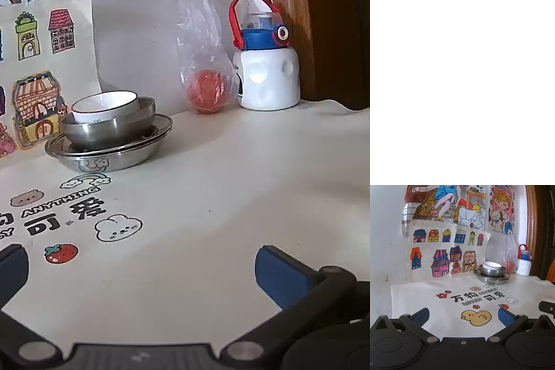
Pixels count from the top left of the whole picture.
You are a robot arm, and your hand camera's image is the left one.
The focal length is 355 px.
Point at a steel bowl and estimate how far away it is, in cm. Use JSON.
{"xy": [109, 129], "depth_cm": 42.0}
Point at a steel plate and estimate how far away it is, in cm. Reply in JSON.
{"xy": [111, 155], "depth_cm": 39.0}
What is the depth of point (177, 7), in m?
0.572
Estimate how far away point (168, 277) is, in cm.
23.3
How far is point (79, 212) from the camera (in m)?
0.340
